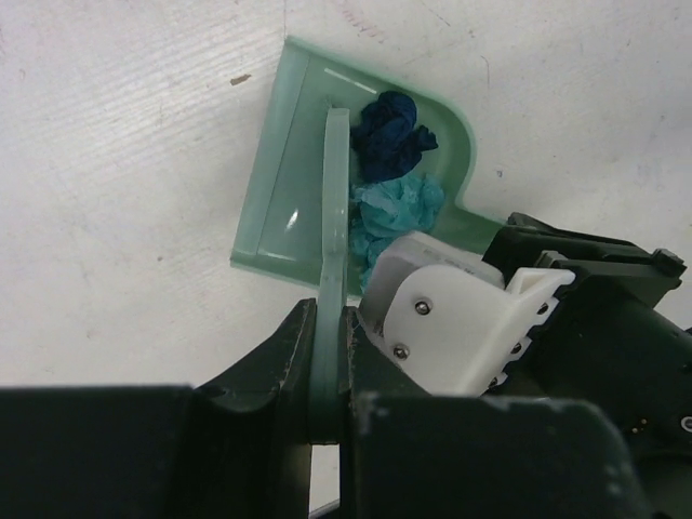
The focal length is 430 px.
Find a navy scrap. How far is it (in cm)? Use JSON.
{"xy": [393, 135], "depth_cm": 25.2}
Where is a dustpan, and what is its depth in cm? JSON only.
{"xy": [277, 196], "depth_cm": 27.5}
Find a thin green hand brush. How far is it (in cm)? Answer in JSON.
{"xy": [335, 216], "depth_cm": 15.9}
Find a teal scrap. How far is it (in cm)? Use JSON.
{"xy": [398, 208], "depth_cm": 26.4}
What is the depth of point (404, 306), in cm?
13.6
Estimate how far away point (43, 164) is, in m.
0.244
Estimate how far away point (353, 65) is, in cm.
25.3
